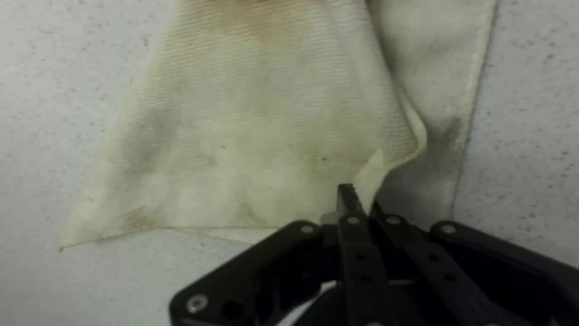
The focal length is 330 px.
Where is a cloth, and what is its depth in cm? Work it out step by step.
Pixel: (272, 113)
Opposite edges: (117, 123), (468, 123)
Size in the image = 468 − 117 = 351 px
True size ≈ 20.7 cm
Depth = focal length × true size ÷ size in the image = 330 × 20.7 ÷ 351 = 19.5 cm
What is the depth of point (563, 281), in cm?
9.3
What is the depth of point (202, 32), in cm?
17.7
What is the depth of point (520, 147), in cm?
16.0
